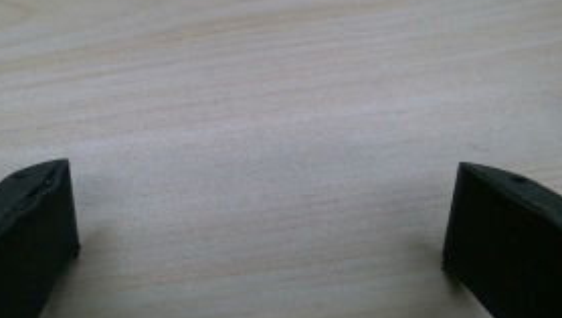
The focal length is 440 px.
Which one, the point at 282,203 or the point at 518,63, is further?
the point at 518,63

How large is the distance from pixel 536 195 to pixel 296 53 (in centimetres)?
7.4

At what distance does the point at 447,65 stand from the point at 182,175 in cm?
8.2

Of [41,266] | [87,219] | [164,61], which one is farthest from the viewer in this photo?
[164,61]

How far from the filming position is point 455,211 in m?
0.090

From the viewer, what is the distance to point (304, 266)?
0.101 metres

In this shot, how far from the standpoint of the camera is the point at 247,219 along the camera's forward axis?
0.104 m

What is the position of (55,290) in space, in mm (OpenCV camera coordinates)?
(-50, 29, 91)

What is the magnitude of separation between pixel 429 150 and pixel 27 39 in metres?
0.119

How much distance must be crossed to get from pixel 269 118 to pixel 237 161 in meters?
0.016

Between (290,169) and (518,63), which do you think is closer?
(290,169)

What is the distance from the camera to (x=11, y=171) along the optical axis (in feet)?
0.334

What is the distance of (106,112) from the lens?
0.374ft

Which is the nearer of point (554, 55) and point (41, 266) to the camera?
point (41, 266)

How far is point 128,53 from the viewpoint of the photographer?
4.88 inches

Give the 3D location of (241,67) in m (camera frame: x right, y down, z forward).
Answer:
(-0.012, -0.026, 0.126)

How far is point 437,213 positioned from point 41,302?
3.48 inches

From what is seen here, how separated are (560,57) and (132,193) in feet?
0.419

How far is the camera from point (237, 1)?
138 millimetres

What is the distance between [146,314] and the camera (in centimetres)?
9.1

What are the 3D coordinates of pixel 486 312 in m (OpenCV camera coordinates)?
(0.044, 0.033, 0.101)

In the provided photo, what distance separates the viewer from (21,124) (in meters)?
0.109

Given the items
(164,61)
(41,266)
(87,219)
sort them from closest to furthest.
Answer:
1. (41,266)
2. (87,219)
3. (164,61)
